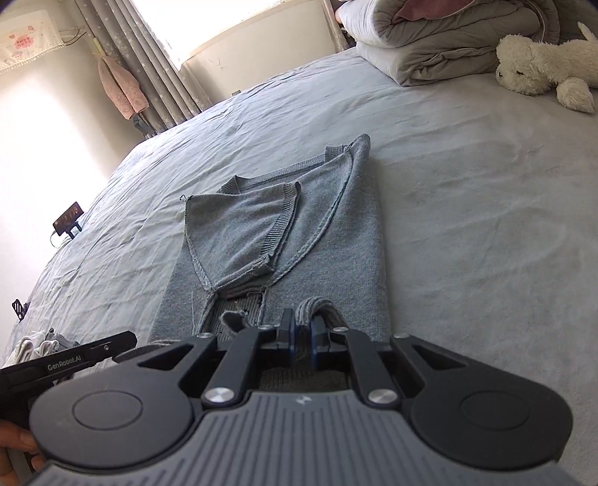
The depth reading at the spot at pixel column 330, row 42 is 72 inches.
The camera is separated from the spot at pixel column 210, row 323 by 10 inches.
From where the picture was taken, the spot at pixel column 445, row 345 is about 6 inches away.
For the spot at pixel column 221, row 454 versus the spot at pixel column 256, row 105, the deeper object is the spot at pixel column 256, row 105.
